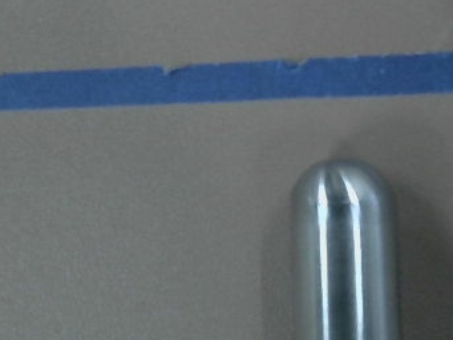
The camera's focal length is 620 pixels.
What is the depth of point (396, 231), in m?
0.147
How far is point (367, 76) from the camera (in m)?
0.150
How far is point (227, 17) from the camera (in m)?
0.155
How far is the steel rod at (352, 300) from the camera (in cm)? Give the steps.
Physical size ≈ 2.3 cm
Opposite edges: (298, 302), (398, 300)
Apparent size = √((398 − 298)² + (302 − 300)²) = 100 px
Distance from the camera = focal length × physical size ÷ apparent size = 620 × 2.3 ÷ 100 = 14.3 cm
